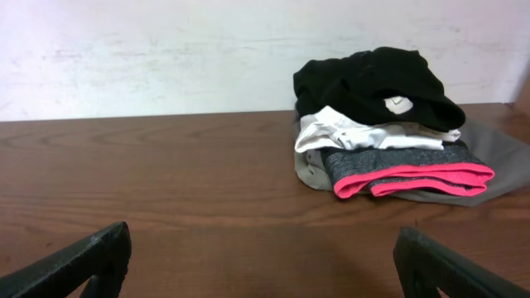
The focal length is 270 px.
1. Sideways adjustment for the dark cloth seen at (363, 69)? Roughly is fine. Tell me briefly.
It comes to 6 inches to the right.
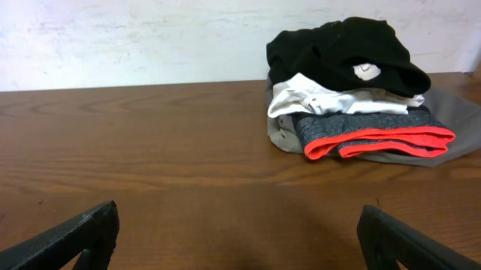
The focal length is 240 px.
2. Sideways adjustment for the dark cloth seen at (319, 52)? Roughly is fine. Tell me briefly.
It comes to 4 inches to the right.
